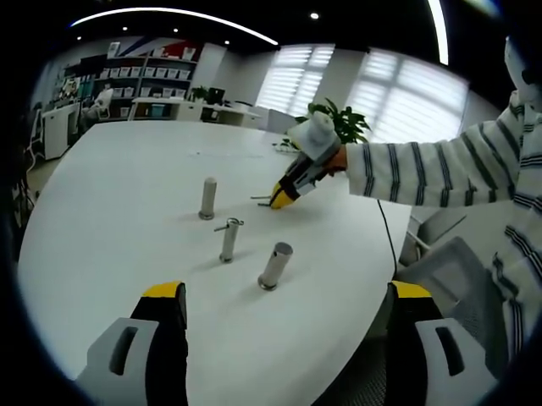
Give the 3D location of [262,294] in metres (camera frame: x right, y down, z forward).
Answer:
(-0.024, 0.104, 0.195)

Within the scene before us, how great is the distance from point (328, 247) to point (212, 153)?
1.464 ft

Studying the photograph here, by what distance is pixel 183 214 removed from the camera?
0.845 feet

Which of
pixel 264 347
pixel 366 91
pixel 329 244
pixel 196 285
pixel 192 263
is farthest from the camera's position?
pixel 366 91

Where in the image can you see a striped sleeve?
[440,169]

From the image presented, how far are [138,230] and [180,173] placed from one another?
0.20m

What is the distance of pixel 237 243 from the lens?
25.4 cm

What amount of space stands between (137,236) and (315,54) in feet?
13.32

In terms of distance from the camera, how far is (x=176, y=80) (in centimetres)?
326.3

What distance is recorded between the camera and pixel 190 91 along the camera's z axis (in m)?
3.71

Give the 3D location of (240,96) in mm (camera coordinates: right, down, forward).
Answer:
(-1207, -3184, 4323)

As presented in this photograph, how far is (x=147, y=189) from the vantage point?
0.875 ft

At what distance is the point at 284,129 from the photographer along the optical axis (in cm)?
147.4

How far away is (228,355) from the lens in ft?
0.39

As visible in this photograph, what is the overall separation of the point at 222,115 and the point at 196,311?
4.08 metres

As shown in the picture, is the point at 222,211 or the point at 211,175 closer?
the point at 222,211

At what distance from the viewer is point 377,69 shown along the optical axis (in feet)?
6.17

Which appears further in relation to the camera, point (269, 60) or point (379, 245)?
point (269, 60)
